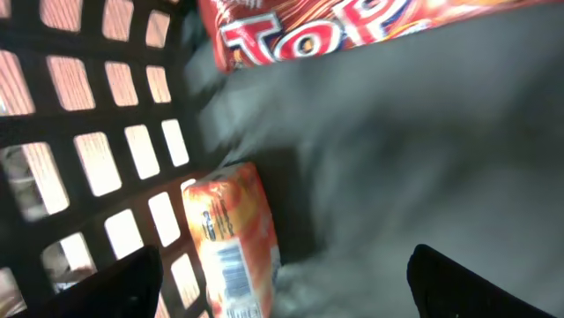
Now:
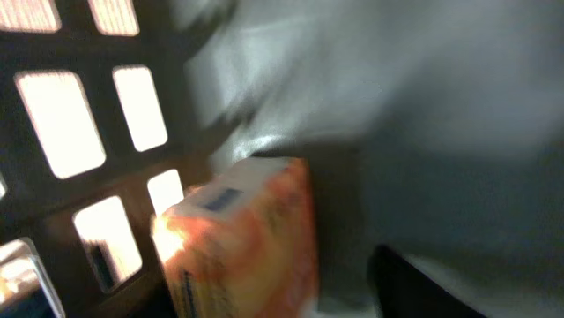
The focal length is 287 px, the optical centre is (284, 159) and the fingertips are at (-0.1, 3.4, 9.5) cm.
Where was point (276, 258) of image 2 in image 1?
[249, 206]
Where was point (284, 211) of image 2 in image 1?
[249, 185]
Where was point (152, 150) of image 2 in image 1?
[181, 166]
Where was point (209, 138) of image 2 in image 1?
[213, 157]
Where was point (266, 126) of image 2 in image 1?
[246, 145]
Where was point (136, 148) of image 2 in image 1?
[174, 165]
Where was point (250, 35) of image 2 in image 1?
[234, 97]
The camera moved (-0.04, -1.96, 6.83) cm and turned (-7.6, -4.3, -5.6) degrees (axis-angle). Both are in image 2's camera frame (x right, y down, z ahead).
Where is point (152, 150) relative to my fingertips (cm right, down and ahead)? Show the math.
Same point in image 1: (181, 166)
Lens distortion: small
With the camera's turn undone = (181, 166) rotated by (7.6, 4.3, 5.6) degrees = (206, 119)
Parallax in x = 206 − 152 = 54 px
Pixels from centre = 206 − 284 = -78 px
Depth = (focal length × move right − pixels from centre × move ahead) / parallax = (287 × (-0.04) − (-78) × 6.83) / 54 = (-11.48 − (-532.74)) / 54 = 521.26 / 54 = 9.7 cm
Right of the camera = (x − centre x) × depth / focal length = (152 − 284) × 9.7 / 287 = -4.5 cm
Down from the camera = (y − centre y) × depth / focal length = (150 − 159) × 9.7 / 287 = -0.3 cm
Offset = (right, down, depth) − fingertips = (-4.5, -0.3, 9.7) − (-0.1, 3.4, 9.5) = (-4.4, -3.7, 0.2) cm
Is that point where the fingertips would close? no
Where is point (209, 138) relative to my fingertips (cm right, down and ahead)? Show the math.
Same point in image 1: (213, 157)
Lens distortion: small
With the camera's turn undone = (213, 157) rotated by (7.6, 4.3, 5.6) degrees = (237, 113)
Parallax in x = 237 − 209 = 28 px
Pixels from centre = 237 − 284 = -47 px
Depth = (focal length × move right − pixels from centre × move ahead) / parallax = (287 × (-0.04) − (-47) × 6.83) / 28 = (-11.48 − (-321.01)) / 28 = 309.53 / 28 = 11.1 cm
Right of the camera = (x − centre x) × depth / focal length = (209 − 284) × 11.1 / 287 = -2.9 cm
Down from the camera = (y − centre y) × depth / focal length = (138 − 159) × 11.1 / 287 = -0.8 cm
Offset = (right, down, depth) − fingertips = (-2.9, -0.8, 11.1) − (-0.1, 3.4, 9.5) = (-2.8, -4.2, 1.6) cm
Is that point where the fingertips would close? no
